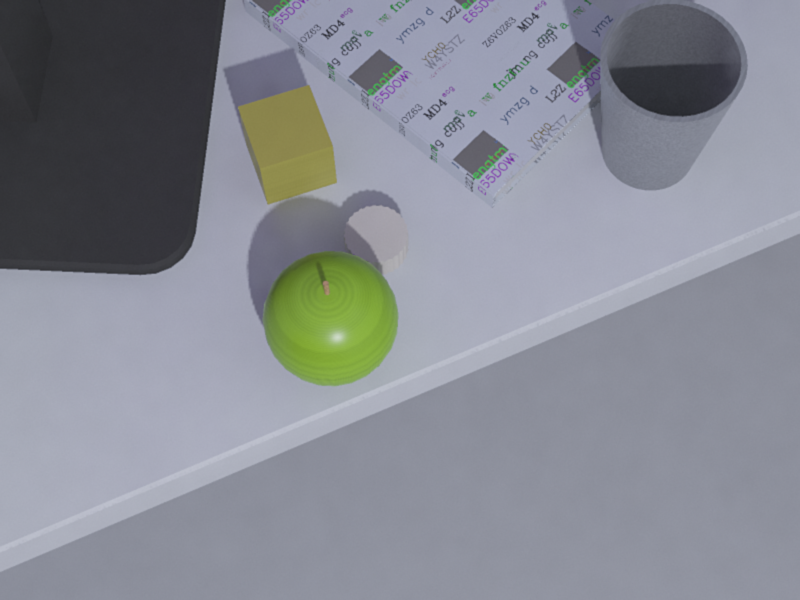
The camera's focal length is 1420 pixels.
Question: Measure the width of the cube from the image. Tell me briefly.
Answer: Somewhere near 41 mm.

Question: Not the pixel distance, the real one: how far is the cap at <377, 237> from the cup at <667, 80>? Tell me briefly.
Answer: I get 172 mm.

